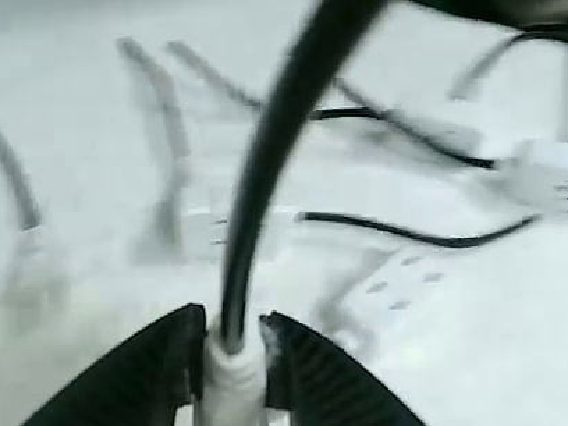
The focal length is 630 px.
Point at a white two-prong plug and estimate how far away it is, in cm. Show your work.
Pixel: (230, 393)
Endpoints: (202, 390), (265, 390)
Size in the image = 265 - 202 = 63 px
Physical size ~ 1.2 cm
Distance from the camera = focal length * physical size / size in the image = 630 * 1.2 / 63 = 12.0 cm
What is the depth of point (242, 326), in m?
0.116
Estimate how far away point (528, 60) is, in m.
0.411
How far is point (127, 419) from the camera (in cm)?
9.7
